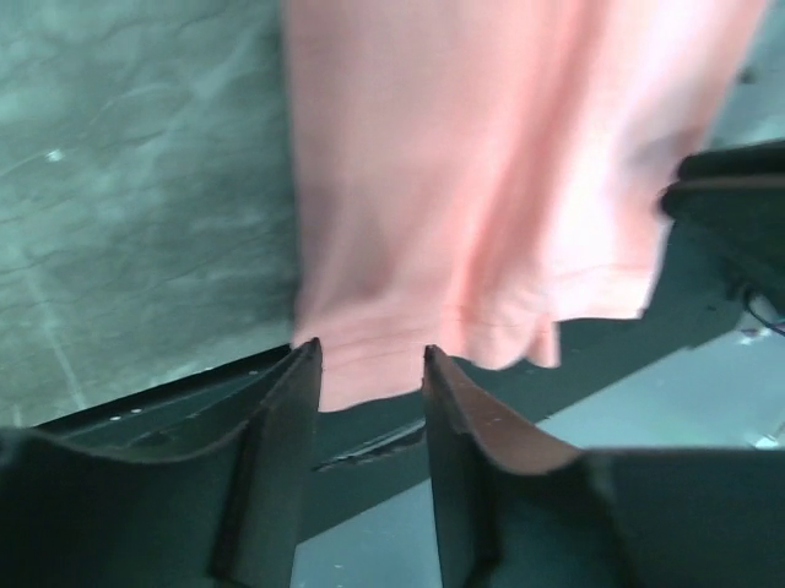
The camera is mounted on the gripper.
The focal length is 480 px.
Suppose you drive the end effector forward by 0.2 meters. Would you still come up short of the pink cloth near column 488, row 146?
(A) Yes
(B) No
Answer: B
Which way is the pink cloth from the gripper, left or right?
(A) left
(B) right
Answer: B
